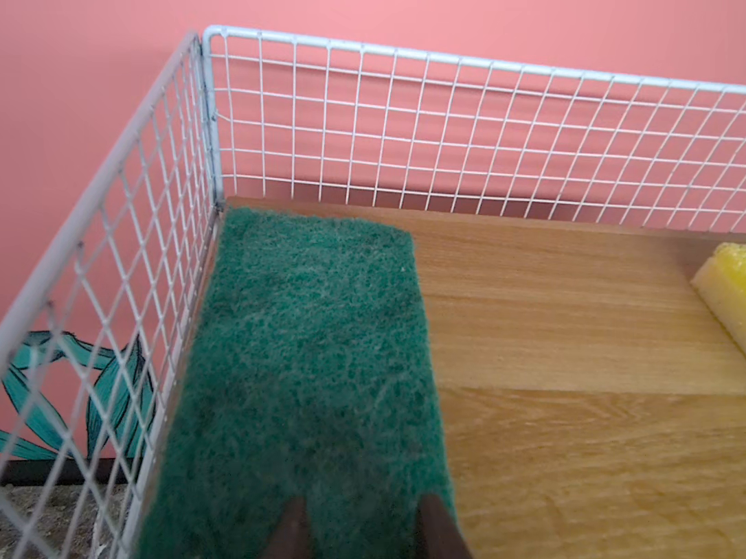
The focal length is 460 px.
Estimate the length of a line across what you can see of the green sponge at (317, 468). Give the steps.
Real span: about 6.7 cm
Edge pixels: (167, 435), (453, 498)
Span in the image = sqrt((453 - 167)^2 + (498 - 435)^2) = 293 px
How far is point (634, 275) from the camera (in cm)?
20.7
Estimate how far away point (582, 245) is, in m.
0.22
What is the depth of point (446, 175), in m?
0.37
